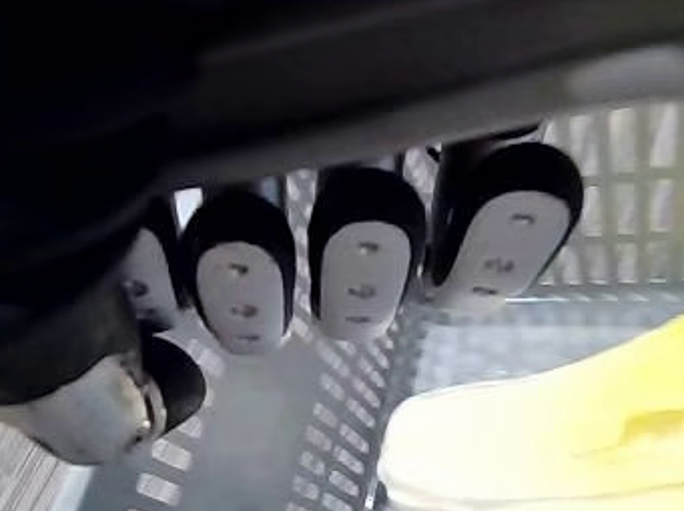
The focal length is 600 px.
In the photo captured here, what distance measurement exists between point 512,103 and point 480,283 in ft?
0.14

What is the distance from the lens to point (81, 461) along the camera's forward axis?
0.300 ft

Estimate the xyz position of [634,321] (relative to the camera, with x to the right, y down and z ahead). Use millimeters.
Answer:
(144, 35, 326)

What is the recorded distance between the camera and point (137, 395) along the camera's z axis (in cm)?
9.0

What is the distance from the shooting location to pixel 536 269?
0.10 m

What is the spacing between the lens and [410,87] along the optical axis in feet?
0.20

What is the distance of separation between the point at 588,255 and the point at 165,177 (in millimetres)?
291

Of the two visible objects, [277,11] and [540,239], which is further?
[540,239]

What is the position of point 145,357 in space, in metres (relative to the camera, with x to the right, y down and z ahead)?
(-0.032, 0.017, 0.096)

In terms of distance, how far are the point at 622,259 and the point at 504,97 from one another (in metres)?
0.28

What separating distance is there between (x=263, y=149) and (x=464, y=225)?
39 mm

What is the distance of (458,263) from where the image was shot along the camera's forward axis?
0.323 feet

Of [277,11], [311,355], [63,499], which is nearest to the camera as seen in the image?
[277,11]

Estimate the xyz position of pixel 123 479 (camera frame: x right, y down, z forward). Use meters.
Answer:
(-0.062, 0.064, 0.159)

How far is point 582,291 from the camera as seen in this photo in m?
0.34

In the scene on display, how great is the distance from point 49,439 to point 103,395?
1.3cm

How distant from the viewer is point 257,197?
0.295 feet

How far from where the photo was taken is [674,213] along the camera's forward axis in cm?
29.3

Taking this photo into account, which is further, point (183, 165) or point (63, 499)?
point (63, 499)

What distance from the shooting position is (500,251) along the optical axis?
9.6 cm

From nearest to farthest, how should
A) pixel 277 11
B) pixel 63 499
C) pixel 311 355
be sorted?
pixel 277 11, pixel 63 499, pixel 311 355

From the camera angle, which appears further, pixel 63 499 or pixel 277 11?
pixel 63 499
